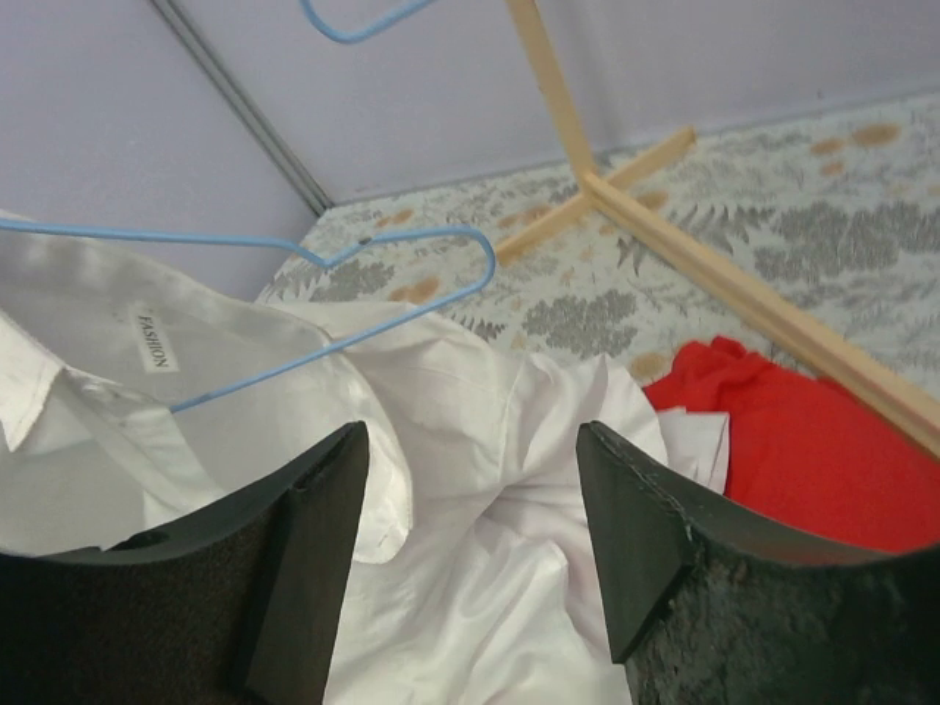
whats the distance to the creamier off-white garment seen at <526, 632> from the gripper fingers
Around 21.4cm to the creamier off-white garment seen at <526, 632>.
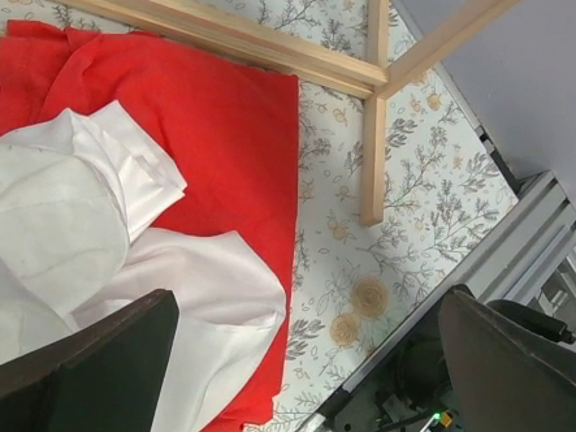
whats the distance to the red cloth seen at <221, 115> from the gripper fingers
Around 30.2cm to the red cloth.
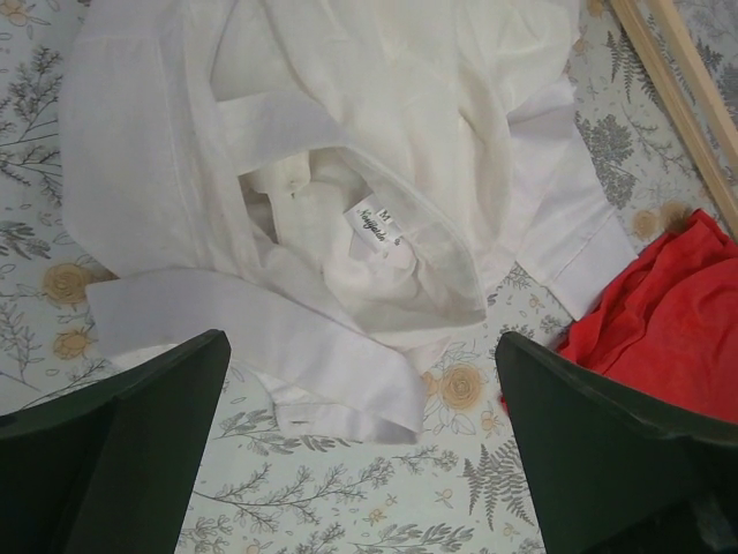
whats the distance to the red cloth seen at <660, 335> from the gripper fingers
Around 38.4cm to the red cloth.
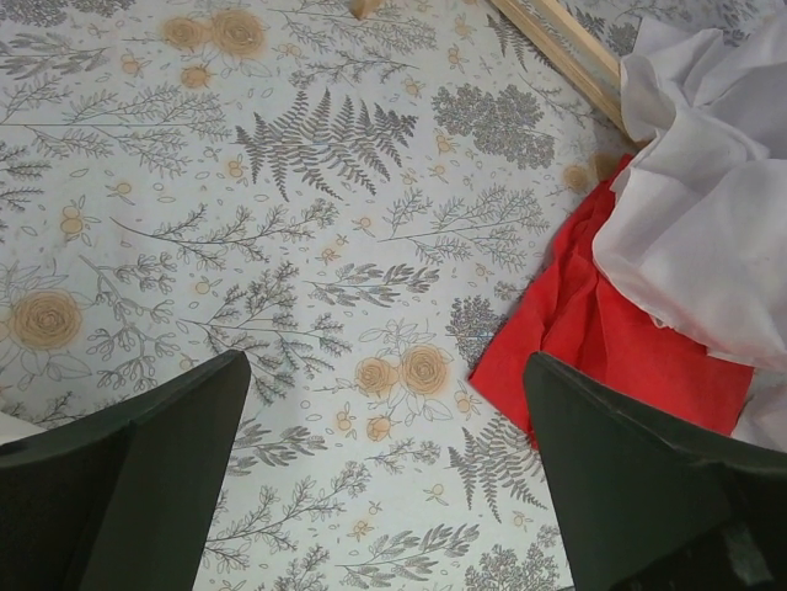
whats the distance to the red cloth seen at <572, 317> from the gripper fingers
Around 30.3cm to the red cloth.
